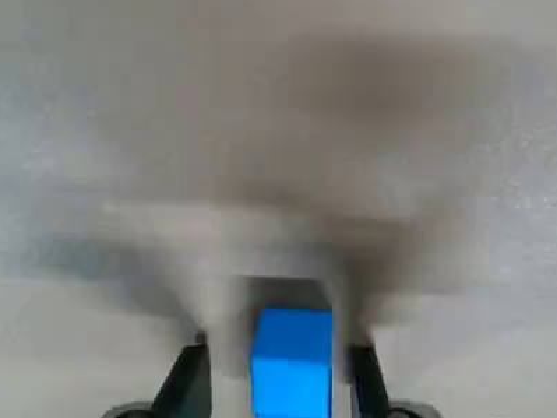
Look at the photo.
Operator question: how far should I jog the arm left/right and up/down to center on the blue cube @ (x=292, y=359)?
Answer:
right: 4 millimeters / up: 15 millimeters
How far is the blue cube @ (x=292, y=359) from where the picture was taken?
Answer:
128 millimeters
